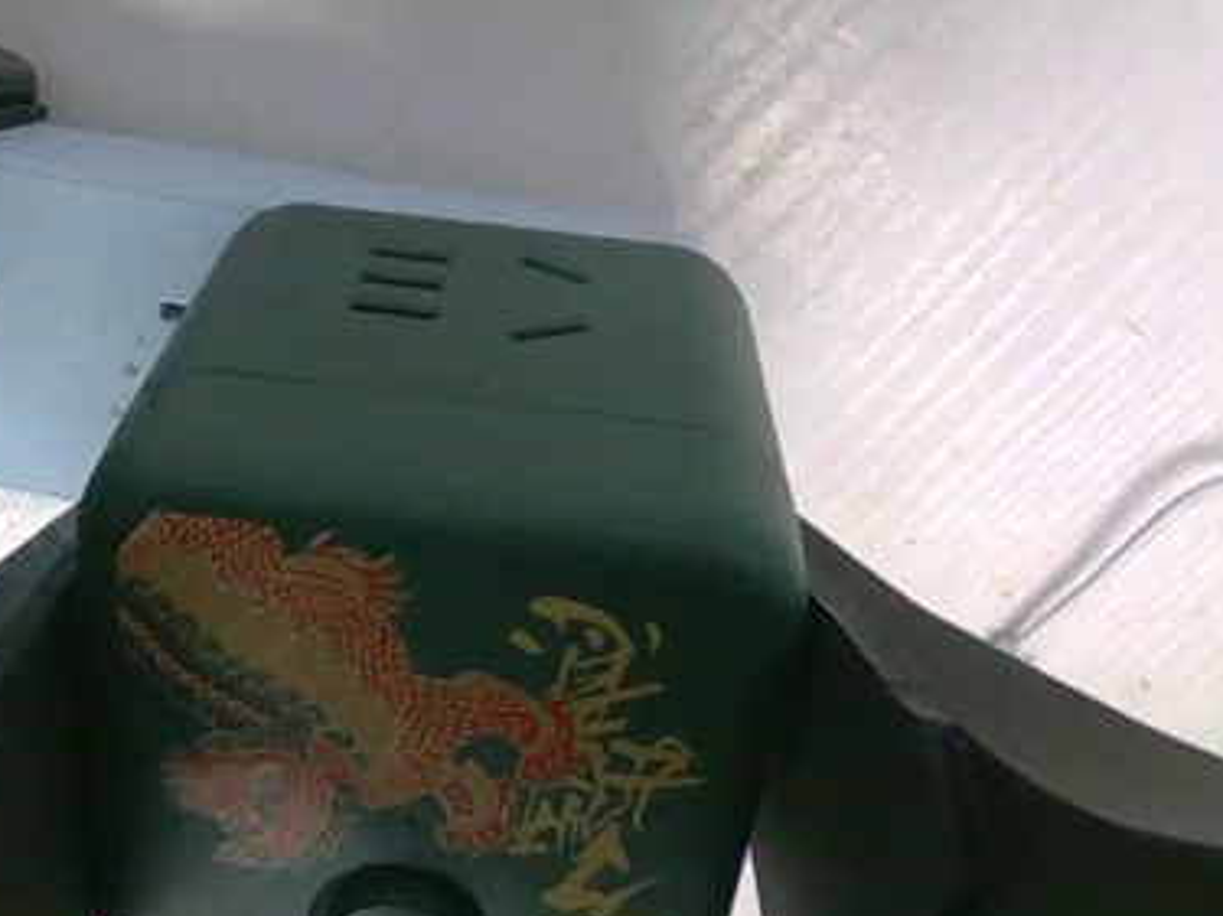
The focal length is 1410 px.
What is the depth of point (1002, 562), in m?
0.220
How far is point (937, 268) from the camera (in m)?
0.200
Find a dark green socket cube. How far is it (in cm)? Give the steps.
Location: (441, 604)
Edges: (81, 575), (791, 656)
Size in pixels = √((791 - 81)² + (656 - 575)²) = 715 px
Real size ≈ 5.3 cm
Distance = focal length × real size / size in pixels = 1410 × 5.3 / 715 = 10.5 cm
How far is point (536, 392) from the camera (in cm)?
11.6
